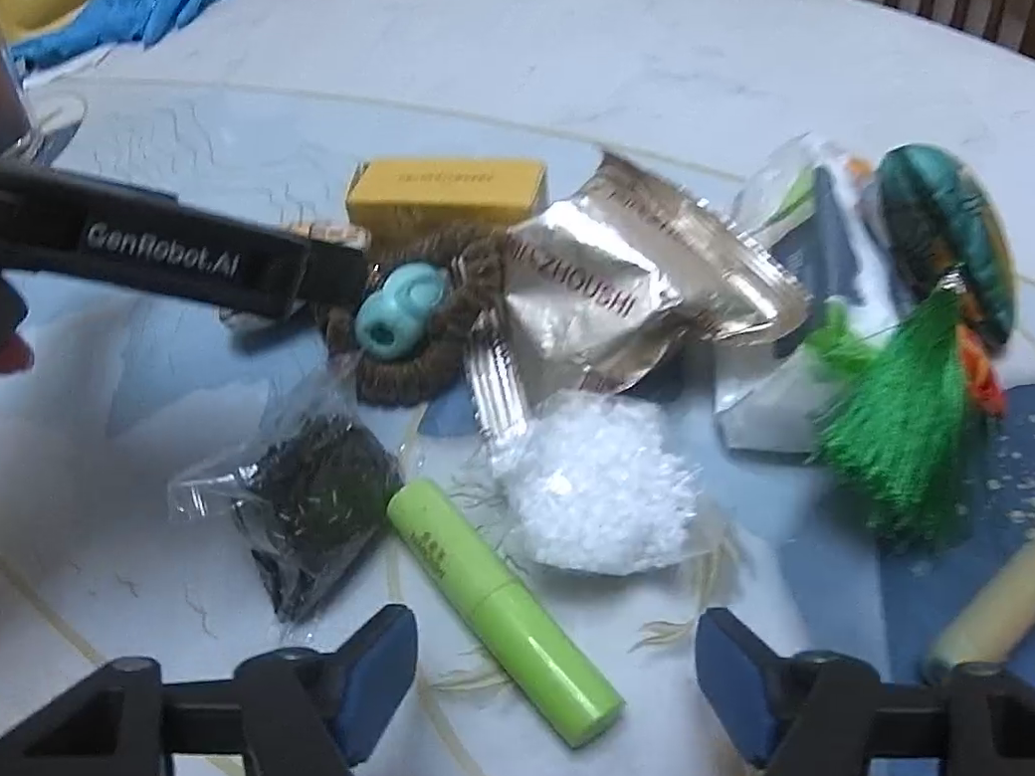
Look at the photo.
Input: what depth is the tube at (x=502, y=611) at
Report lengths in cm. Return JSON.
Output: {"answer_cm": 17.1}
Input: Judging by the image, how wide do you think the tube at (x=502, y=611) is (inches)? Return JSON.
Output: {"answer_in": 0.7}
